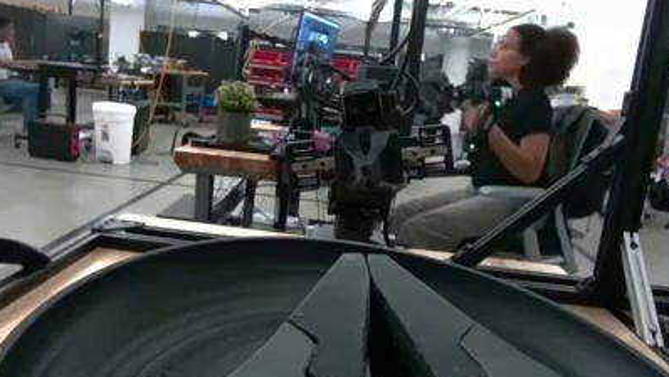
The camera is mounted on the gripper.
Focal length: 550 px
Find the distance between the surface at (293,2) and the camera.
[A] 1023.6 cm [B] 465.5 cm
B
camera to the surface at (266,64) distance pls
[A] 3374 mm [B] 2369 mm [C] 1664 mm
A
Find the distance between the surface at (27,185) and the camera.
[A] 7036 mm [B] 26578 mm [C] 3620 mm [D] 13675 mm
C
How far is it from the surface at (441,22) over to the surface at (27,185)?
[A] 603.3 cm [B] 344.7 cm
B
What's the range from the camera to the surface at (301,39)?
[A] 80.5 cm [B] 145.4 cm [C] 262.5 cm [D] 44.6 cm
C
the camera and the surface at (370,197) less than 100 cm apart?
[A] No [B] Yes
B
